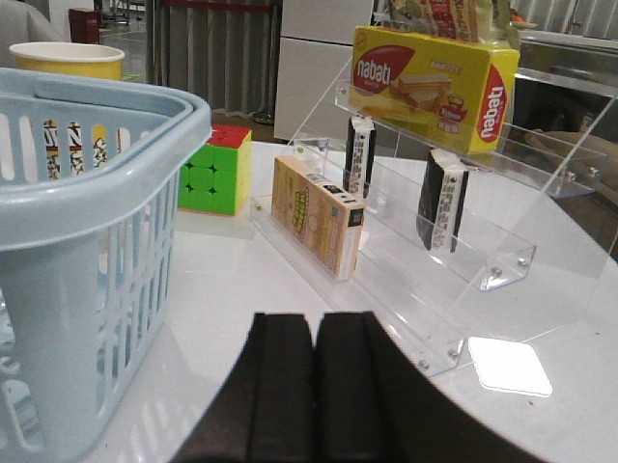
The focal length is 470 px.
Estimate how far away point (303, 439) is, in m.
0.074
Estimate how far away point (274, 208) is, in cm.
58.1
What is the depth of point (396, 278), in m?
0.509
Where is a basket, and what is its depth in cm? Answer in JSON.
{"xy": [87, 233], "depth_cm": 20.7}
